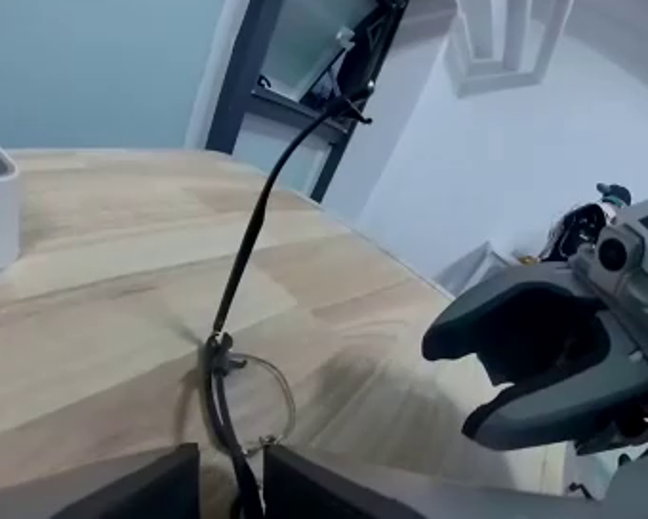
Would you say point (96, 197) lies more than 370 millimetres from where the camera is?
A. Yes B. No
B
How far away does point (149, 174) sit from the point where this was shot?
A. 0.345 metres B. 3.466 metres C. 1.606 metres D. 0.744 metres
A
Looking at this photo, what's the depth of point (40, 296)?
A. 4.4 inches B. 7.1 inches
A
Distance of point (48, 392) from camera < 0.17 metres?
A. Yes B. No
A
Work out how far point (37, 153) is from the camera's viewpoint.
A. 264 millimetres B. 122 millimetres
A
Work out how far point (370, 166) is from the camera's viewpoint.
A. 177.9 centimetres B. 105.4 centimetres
A
